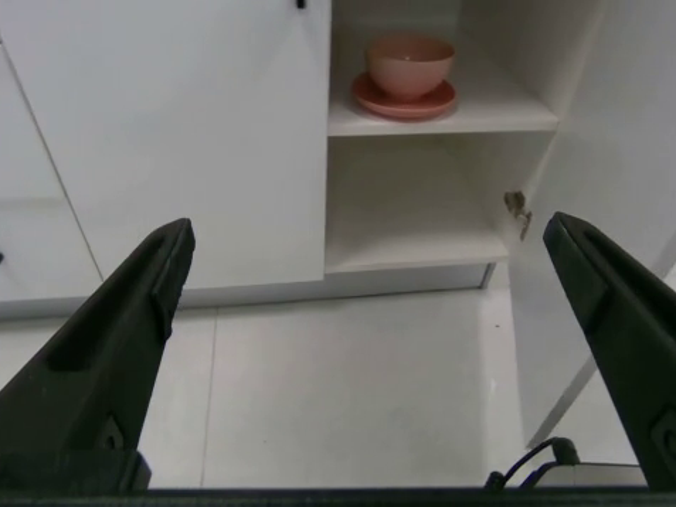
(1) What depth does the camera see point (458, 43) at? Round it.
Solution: 97 centimetres, roughly.
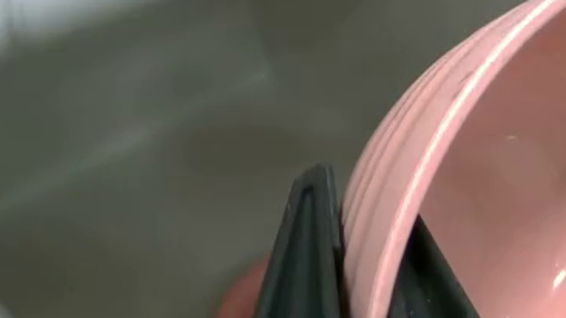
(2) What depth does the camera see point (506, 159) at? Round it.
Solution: 15 centimetres, roughly.
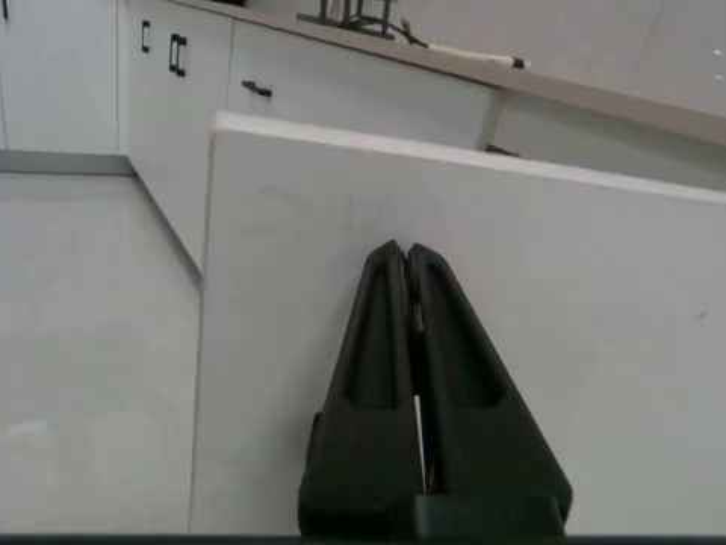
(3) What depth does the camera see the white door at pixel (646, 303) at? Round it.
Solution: 14 centimetres, roughly.
